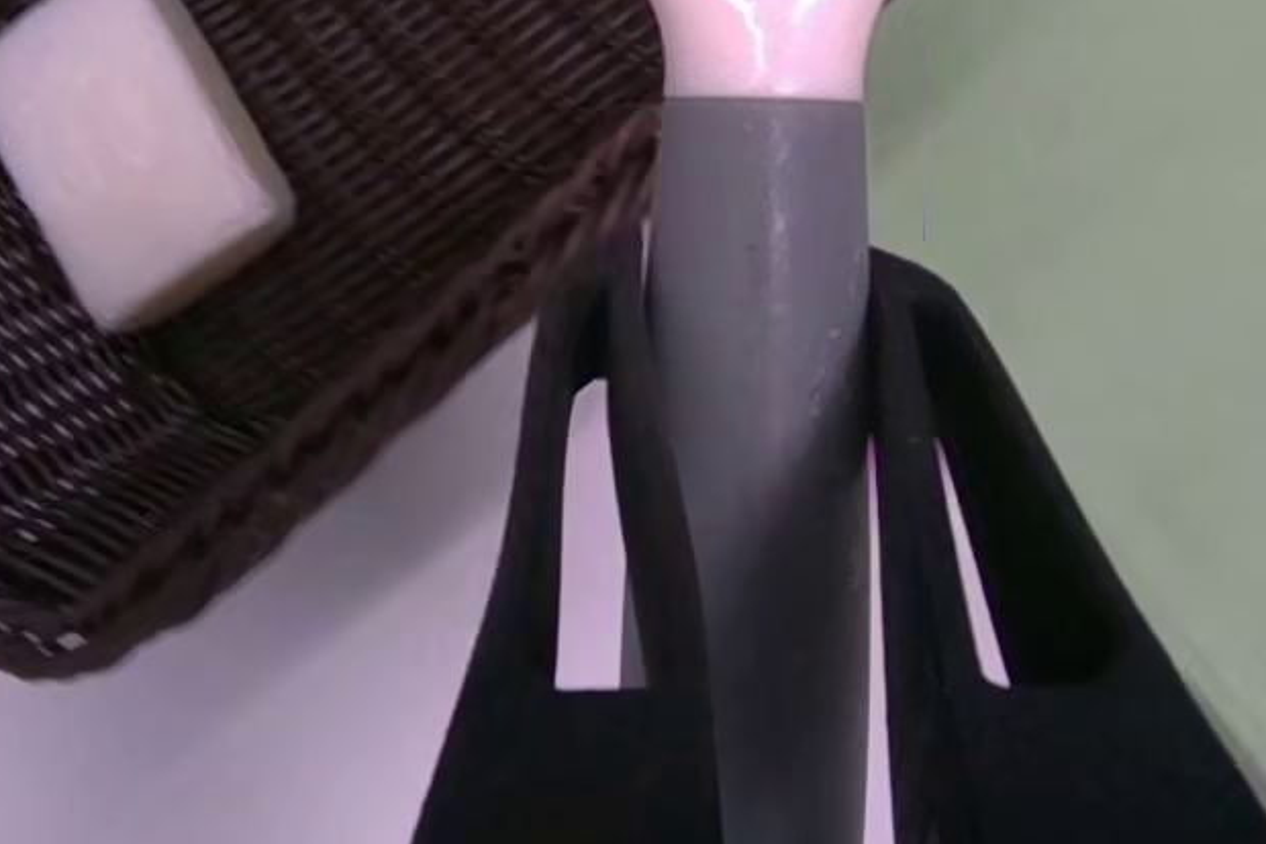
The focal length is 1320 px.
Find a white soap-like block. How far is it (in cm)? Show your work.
Location: (148, 176)
Endpoints: (25, 200), (229, 84)
Apparent span = √((229 − 25)² + (200 − 84)²) = 235 px
Actual span ≈ 6.2 cm
Distance = focal length × actual span / apparent span = 1320 × 6.2 / 235 = 34.8 cm
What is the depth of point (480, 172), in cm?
35.7
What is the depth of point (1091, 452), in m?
0.324
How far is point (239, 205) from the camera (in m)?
0.339
